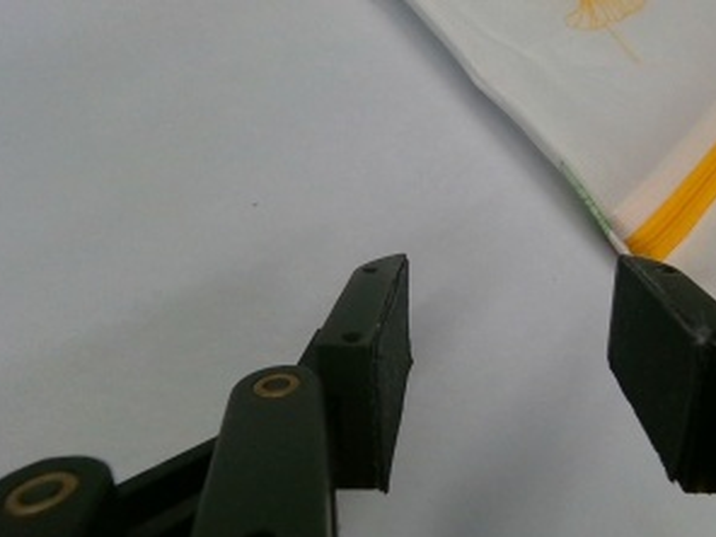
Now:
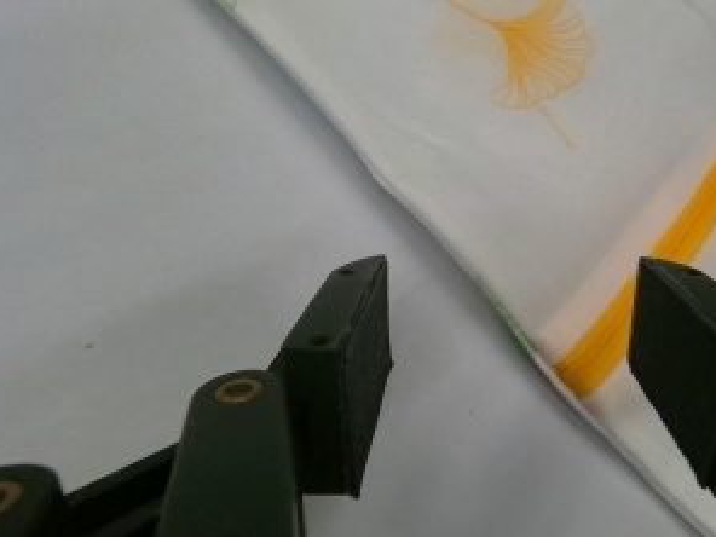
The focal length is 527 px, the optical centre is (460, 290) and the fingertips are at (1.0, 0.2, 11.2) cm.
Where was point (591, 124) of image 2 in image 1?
[654, 44]
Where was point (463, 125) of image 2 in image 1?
[543, 41]
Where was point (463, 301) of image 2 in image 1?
[545, 188]
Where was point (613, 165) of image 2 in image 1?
[674, 79]
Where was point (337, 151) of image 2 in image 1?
[437, 60]
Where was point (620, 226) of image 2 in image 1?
[682, 129]
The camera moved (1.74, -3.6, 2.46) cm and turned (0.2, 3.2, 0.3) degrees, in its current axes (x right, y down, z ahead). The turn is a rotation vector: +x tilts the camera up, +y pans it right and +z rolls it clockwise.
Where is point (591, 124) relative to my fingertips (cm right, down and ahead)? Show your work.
In image 1: (654, 44)
Lens distortion: small
With the camera's turn undone = (654, 44) rotated by (-0.2, -3.2, -0.3) degrees = (620, 50)
Parallax in y = 50 - 124 = -74 px
Pixels from centre = 50 - 290 = -240 px
Depth = (focal length * move down - pixels from centre * move ahead) / parallax = (527 * (-3.6) - (-240) * 2.46) / (-74) = (-1897.2 - (-590.4)) / (-74) = -1306.8 / (-74) = 17.7 cm
Right of the camera = (x - centre x) * depth / focal length = (591 - 460) * 17.7 / 527 = 4.4 cm
Down from the camera = (y - centre y) * depth / focal length = (124 - 290) * 17.7 / 527 = -5.6 cm
From the fingertips = (right, down, depth) - fingertips = (4.4, -5.6, 17.7) - (1.0, 0.2, 11.2) = (3.4, -5.8, 6.5) cm
Would closing now pinch that exact spot? no
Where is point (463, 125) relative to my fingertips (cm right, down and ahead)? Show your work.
In image 1: (543, 41)
Lens distortion: small
With the camera's turn undone = (543, 41) rotated by (-0.2, -3.2, -0.3) degrees = (512, 45)
Parallax in y = 45 - 125 = -80 px
Pixels from centre = 45 - 290 = -245 px
Depth = (focal length * move down - pixels from centre * move ahead) / parallax = (527 * (-3.6) - (-245) * 2.46) / (-80) = (-1897.2 - (-602.7)) / (-80) = -1294.5 / (-80) = 16.2 cm
Right of the camera = (x - centre x) * depth / focal length = (463 - 460) * 16.2 / 527 = 0.1 cm
Down from the camera = (y - centre y) * depth / focal length = (125 - 290) * 16.2 / 527 = -5.1 cm
From the fingertips = (right, down, depth) - fingertips = (0.1, -5.1, 16.2) - (1.0, 0.2, 11.2) = (-0.9, -5.3, 5.0) cm
Would closing now pinch that exact spot? no
